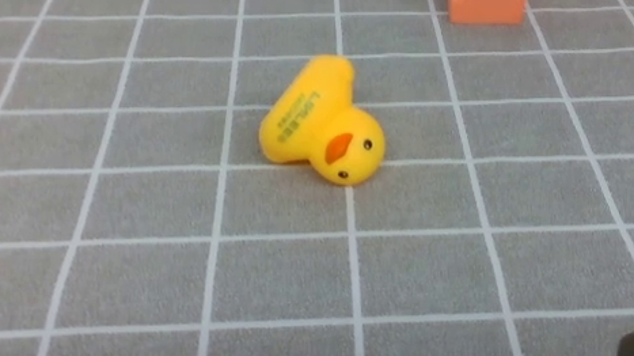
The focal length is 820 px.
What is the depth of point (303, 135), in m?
0.299
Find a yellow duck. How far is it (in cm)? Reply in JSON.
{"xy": [315, 127], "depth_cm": 29.8}
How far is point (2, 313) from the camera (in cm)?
27.1
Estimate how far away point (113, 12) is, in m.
0.424
